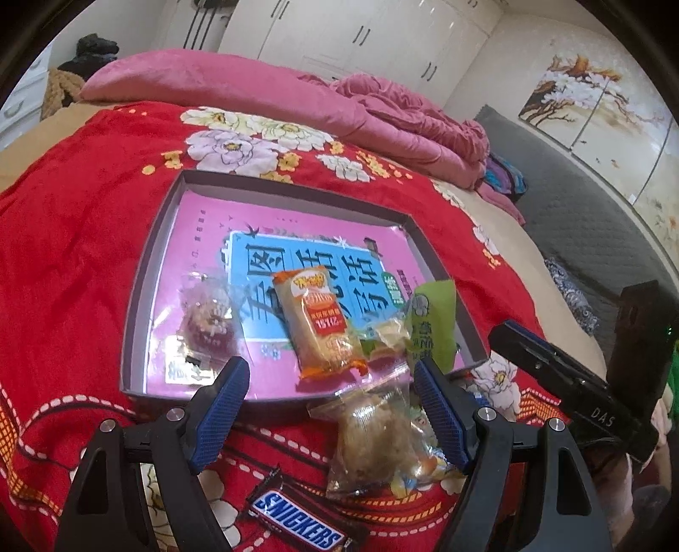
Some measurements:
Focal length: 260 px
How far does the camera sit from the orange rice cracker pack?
6.8 in
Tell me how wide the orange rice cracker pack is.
1.6 in
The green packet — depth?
7.6 in
